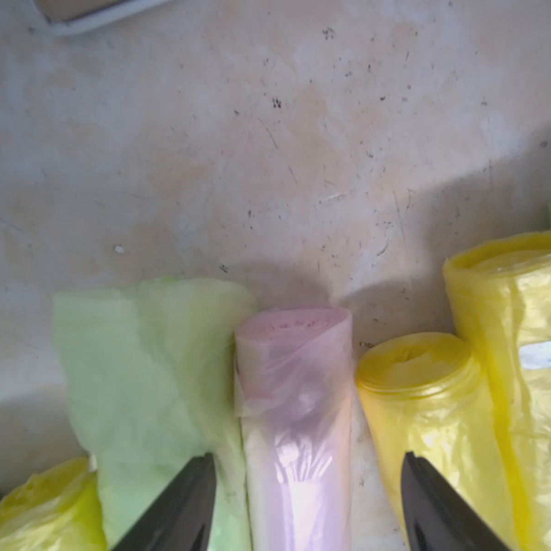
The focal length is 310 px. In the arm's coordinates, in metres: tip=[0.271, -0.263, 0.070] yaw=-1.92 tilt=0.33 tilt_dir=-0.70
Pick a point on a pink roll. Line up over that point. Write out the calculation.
Pink roll: pixel (281, 448)
Spot straight below the gripper: (295, 439)
Error right in the picture ≈ -0.005 m
Error up in the picture ≈ -0.003 m
Picture right, in the arm's axes = (cos(yaw), sin(yaw)) = (cos(-1.92), sin(-1.92)) = (-0.342, -0.940)
Picture up, in the arm's axes = (-sin(yaw), cos(yaw)) = (0.940, -0.342)
Move = error right × picture right + error up × picture up = -0.005 × (-0.342, -0.940) + (-0.003) × (0.940, -0.342) = (-0.001, 0.006) m
Goal = tip + move = (0.271, -0.263) + (-0.001, 0.006) = (0.270, -0.257) m
Distance to move = √((-0.001)² + 0.006²) = 0.006 m
Already lined up (within 0.02 m)? 0.006 < 0.02, so yes
